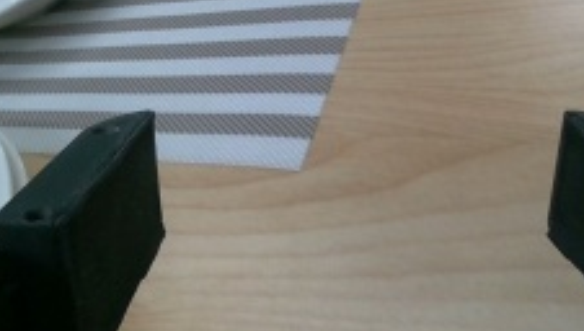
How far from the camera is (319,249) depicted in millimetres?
189

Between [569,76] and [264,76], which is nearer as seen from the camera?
[569,76]

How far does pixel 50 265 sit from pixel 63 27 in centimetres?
30.2

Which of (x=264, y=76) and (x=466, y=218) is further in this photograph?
(x=264, y=76)

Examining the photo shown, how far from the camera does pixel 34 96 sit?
297mm

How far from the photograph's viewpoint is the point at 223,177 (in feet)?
0.728

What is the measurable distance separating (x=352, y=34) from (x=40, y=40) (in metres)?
0.199

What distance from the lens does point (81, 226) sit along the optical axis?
2.78 inches

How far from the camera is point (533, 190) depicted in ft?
0.573

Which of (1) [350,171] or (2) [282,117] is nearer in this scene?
(1) [350,171]

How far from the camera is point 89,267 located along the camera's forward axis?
2.88 inches

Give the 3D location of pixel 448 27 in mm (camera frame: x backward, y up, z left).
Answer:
(-227, 57, -65)

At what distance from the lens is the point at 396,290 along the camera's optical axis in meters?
0.172

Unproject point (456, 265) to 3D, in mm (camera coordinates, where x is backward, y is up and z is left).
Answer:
(-170, -30, -49)

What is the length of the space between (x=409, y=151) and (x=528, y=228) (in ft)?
0.159

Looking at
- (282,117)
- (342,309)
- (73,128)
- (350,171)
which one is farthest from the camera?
(73,128)

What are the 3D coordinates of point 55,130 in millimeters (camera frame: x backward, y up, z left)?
(-275, 17, 114)

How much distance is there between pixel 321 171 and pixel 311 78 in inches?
1.93

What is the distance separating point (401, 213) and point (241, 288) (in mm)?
58

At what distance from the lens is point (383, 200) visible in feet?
0.628

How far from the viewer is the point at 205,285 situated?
0.643 feet

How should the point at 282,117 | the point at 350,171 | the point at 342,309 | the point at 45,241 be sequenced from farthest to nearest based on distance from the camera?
the point at 282,117 > the point at 350,171 > the point at 342,309 > the point at 45,241
